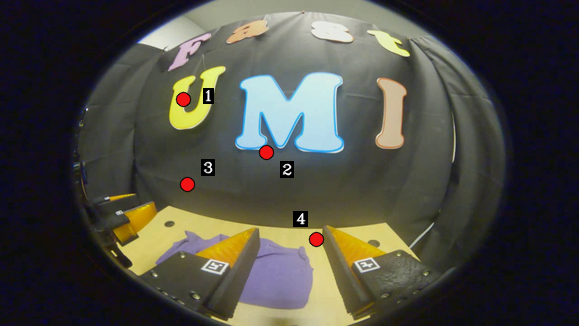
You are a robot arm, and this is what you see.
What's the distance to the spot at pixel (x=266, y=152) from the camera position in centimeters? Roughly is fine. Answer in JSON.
{"result_cm": 45}
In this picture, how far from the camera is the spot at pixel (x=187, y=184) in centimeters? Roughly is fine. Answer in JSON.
{"result_cm": 50}
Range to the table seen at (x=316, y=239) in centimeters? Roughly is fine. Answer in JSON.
{"result_cm": 45}
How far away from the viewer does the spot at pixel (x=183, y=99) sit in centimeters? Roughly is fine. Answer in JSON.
{"result_cm": 43}
